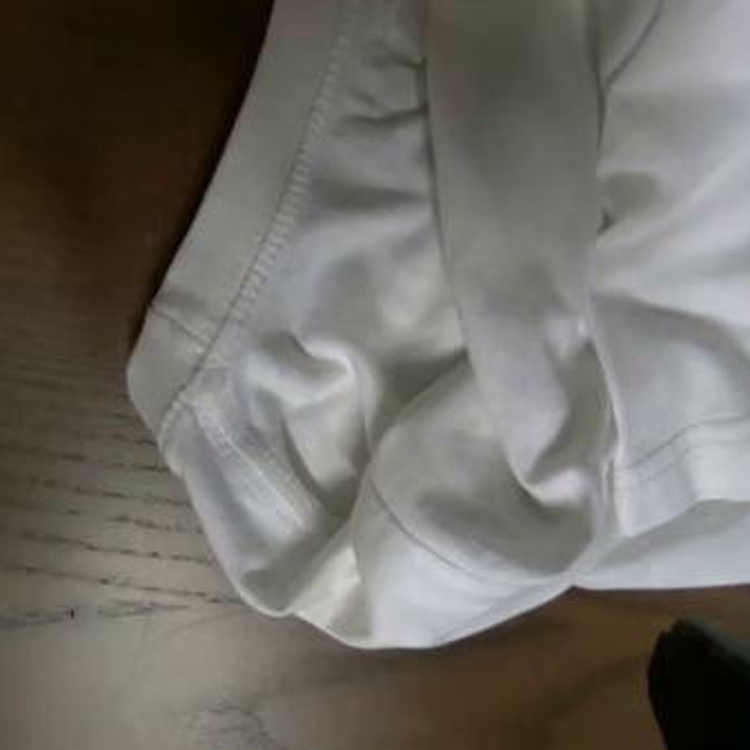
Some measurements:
<question>how far ahead of the gripper tips is the white cloth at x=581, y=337 along its axis
(Unit: inches)</question>
<answer>3.9</answer>
<question>right shift needed to reach the white cloth? Answer yes or no.</question>
<answer>yes</answer>
